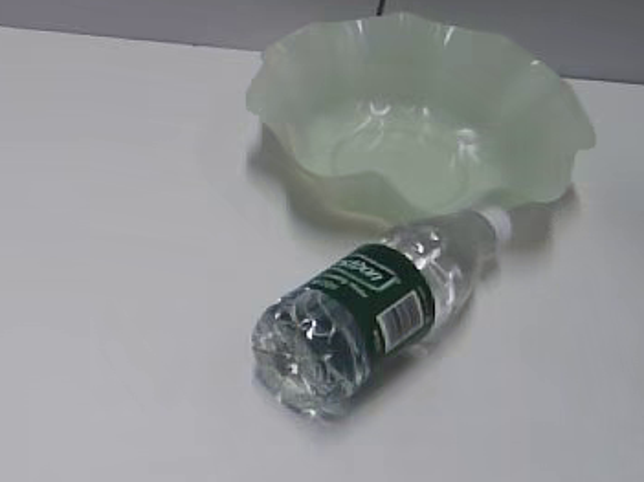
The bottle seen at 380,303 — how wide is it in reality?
Measured across, the bottle seen at 380,303 comes to 2.2 inches.

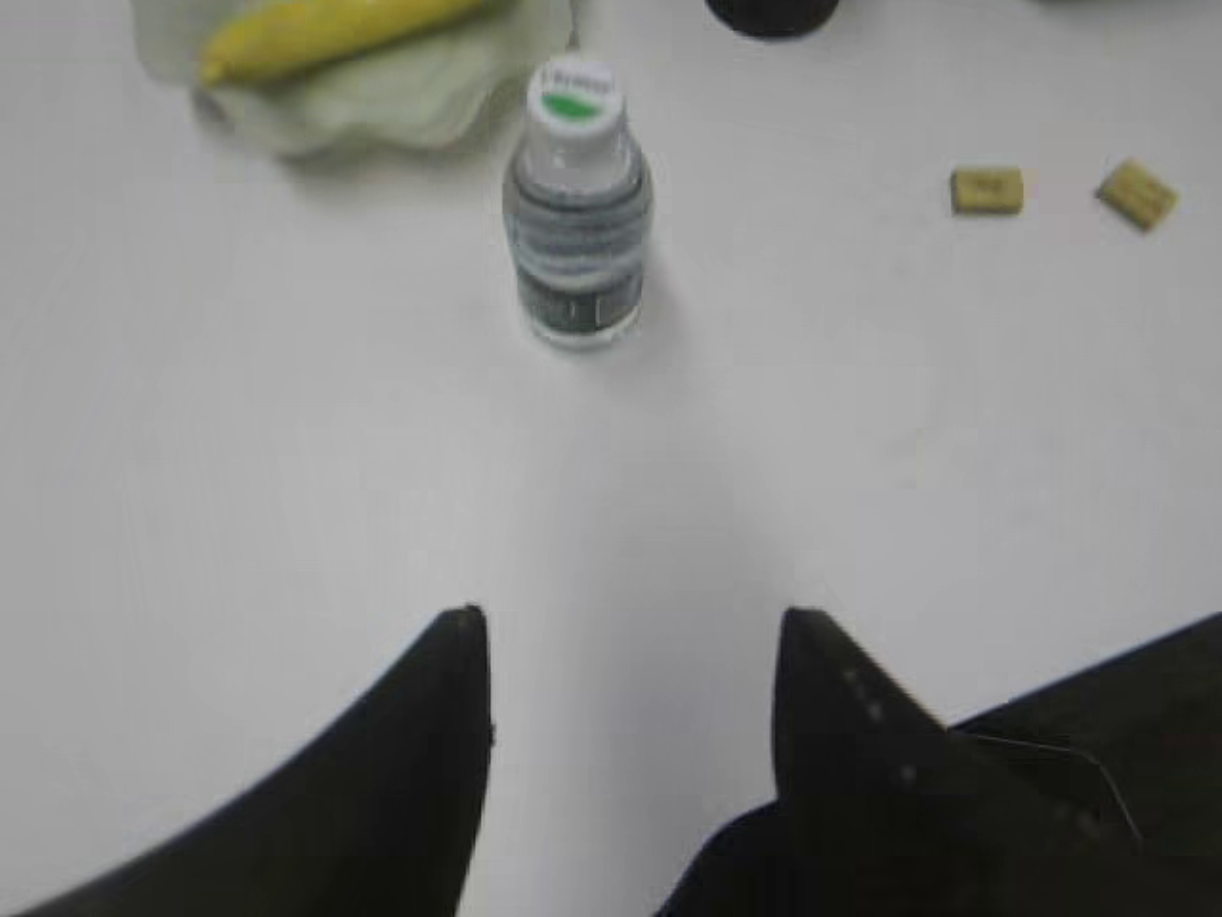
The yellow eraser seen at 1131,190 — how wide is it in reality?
Measured across, the yellow eraser seen at 1131,190 comes to 1.3 inches.

